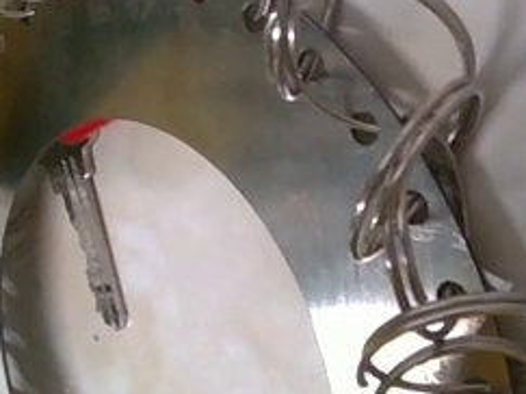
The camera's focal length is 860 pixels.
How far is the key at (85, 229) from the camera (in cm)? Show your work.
Actual size ≈ 3.4 cm
Endpoints: (67, 138), (103, 319)
Apparent size = sqrt((103 - 67)^2 + (319 - 138)^2) = 185 px
Depth = focal length * actual size / apparent size = 860 * 3.4 / 185 = 15.8 cm
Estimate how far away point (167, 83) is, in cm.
13.0
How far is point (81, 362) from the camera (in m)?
0.168
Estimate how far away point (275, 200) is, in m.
0.117
